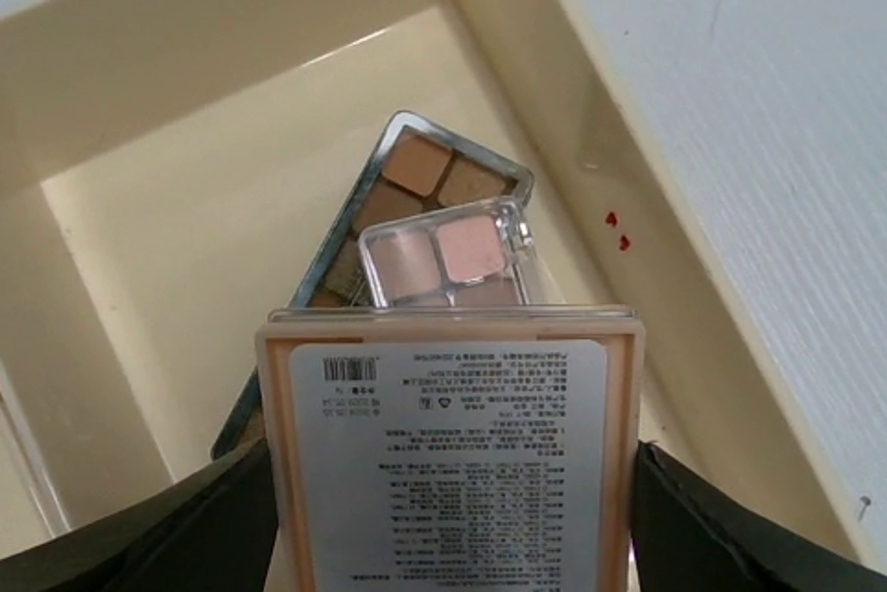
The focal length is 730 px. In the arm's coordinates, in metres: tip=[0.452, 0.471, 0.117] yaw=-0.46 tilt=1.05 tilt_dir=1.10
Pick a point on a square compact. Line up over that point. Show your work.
Square compact: at (452, 461)
Where the gripper would land: (454, 460)
Offset right in the picture ≈ 0.000 m
Offset up in the picture ≈ -0.001 m
Picture right, in the arm's axes = (cos(yaw), sin(yaw)) = (cos(-0.46), sin(-0.46)) = (0.896, -0.444)
Picture up, in the arm's axes = (-sin(yaw), cos(yaw)) = (0.444, 0.896)
Move = offset right × picture right + offset up × picture up = 0.000 × (0.896, -0.444) + (-0.001) × (0.444, 0.896) = (0.000, -0.001) m
Goal = tip + move = (0.452, 0.471) + (0.000, -0.001) = (0.452, 0.470) m
Distance to move = √(0.000² + (-0.001)²) = 0.001 m
Lined up before the move (within 0.02 m)? 0.001 < 0.02, so yes
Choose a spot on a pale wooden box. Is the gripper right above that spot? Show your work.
Pale wooden box: at (504, 37)
Where the gripper would land: (454, 460)
Offset right in the picture ≈ 0.013 m
Offset up in the picture ≈ 0.136 m
Picture right, in the arm's axes = (cos(yaw), sin(yaw)) = (cos(-0.46), sin(-0.46)) = (0.896, -0.444)
Picture up, in the arm's axes = (-sin(yaw), cos(yaw)) = (0.444, 0.896)
Move = offset right × picture right + offset up × picture up = 0.013 × (0.896, -0.444) + 0.136 × (0.444, 0.896) = (0.072, 0.116) m
Goal = tip + move = (0.452, 0.471) + (0.072, 0.116) = (0.524, 0.587) m
Distance to move = √(0.072² + 0.116²) = 0.137 m
Lined up (within 0.02 m)? 0.137 ≥ 0.02, so no
